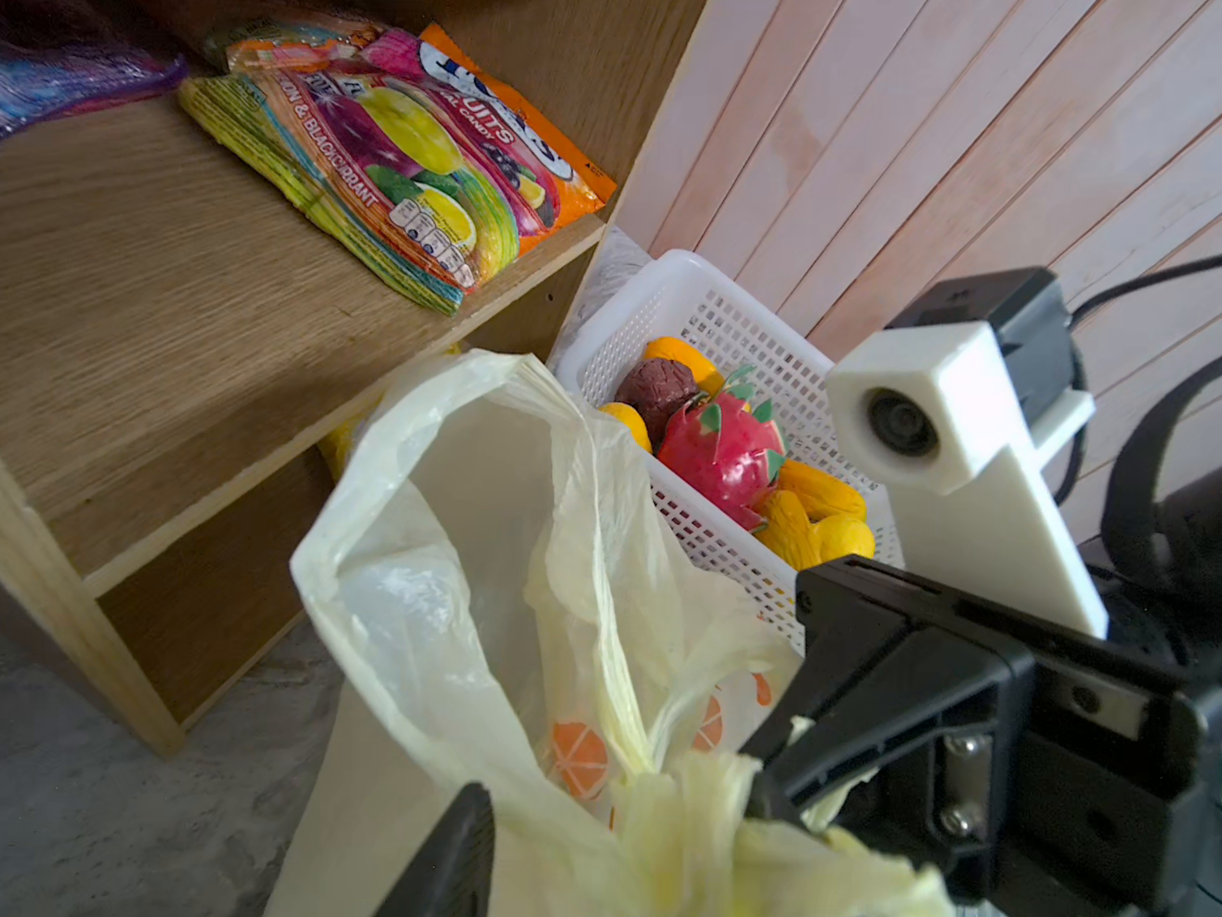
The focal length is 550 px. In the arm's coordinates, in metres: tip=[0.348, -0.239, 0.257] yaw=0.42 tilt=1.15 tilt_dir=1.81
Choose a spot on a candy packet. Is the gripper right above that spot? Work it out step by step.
Candy packet: at (406, 151)
Going straight down, the gripper lands at: (502, 858)
Gap right in the picture ≈ -0.081 m
Gap up in the picture ≈ 0.236 m
Picture right, in the arm's axes = (cos(yaw), sin(yaw)) = (cos(0.42), sin(0.42)) = (0.913, 0.408)
Picture up, in the arm's axes = (-sin(yaw), cos(yaw)) = (-0.408, 0.913)
Move = gap right × picture right + gap up × picture up = -0.081 × (0.913, 0.408) + 0.236 × (-0.408, 0.913) = (-0.170, 0.182) m
Target = tip + move = (0.348, -0.239) + (-0.170, 0.182) = (0.178, -0.057) m
Distance to move = √((-0.170)² + 0.182²) = 0.249 m
Lined up (within 0.02 m)? 0.249 ≥ 0.02, so no
